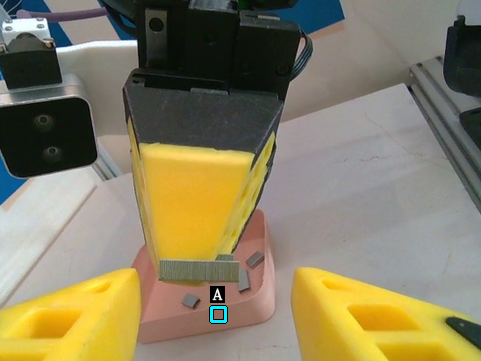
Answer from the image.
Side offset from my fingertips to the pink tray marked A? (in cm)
right by 0.5
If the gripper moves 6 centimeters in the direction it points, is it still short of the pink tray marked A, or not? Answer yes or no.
yes
